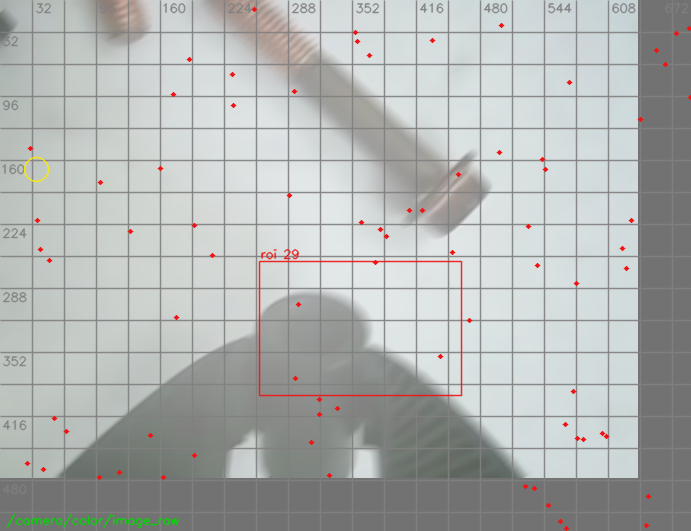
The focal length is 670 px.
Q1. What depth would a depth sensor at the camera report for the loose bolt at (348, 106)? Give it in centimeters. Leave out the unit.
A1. 14.2

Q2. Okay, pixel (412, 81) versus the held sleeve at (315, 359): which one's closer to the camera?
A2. held sleeve at (315, 359)

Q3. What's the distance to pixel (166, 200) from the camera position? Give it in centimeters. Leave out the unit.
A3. 14.8

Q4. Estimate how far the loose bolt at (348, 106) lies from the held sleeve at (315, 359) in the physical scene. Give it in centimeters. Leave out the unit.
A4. 5.5

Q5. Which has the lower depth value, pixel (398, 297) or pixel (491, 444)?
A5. pixel (491, 444)

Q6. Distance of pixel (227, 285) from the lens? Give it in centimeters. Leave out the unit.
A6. 14.8

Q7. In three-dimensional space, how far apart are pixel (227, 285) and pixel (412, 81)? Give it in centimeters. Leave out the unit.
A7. 6.2

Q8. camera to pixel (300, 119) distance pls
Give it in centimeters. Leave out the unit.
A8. 15.1

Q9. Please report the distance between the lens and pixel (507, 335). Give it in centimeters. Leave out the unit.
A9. 15.2

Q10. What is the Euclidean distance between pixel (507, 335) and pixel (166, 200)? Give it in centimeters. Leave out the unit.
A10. 8.2

